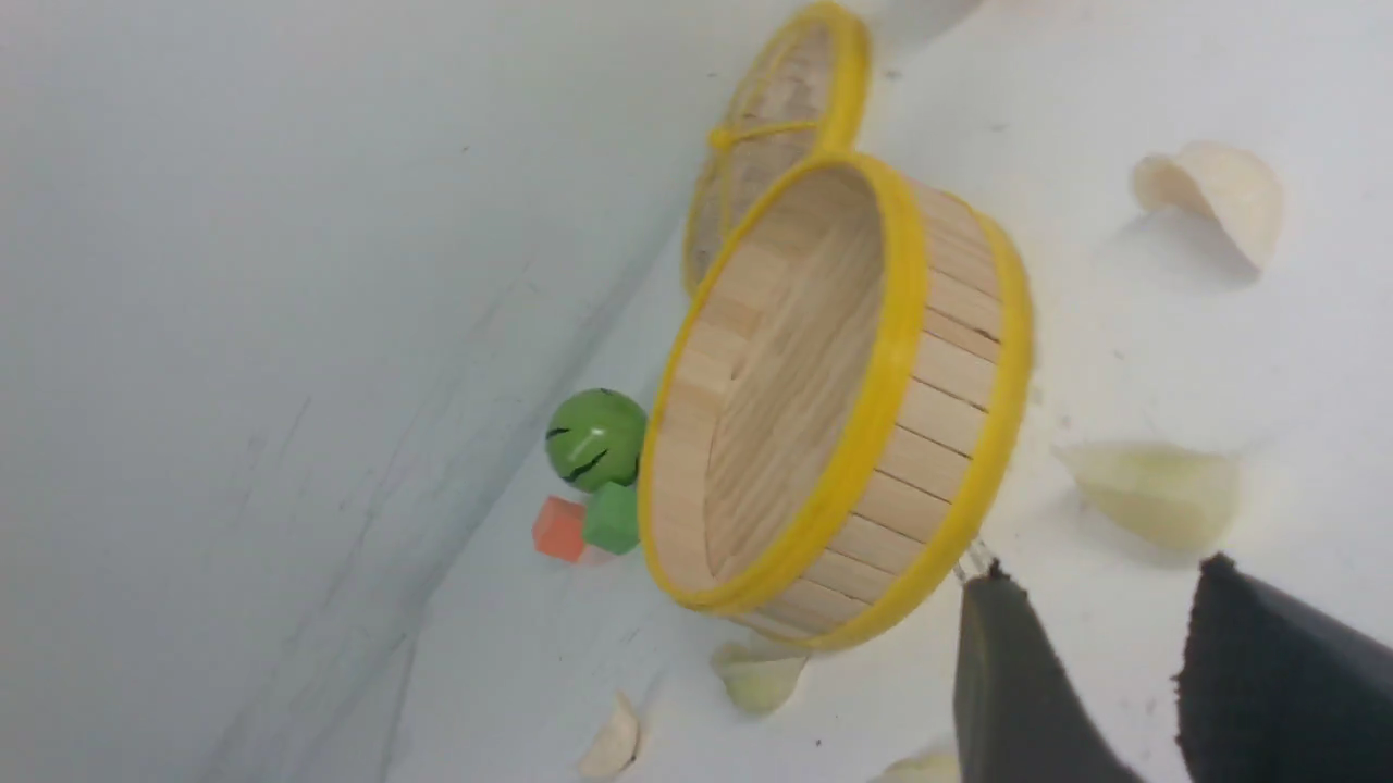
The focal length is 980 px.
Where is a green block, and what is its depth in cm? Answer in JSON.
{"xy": [612, 507], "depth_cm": 67.2}
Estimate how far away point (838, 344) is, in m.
0.47
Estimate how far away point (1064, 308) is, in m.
0.38
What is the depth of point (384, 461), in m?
1.05
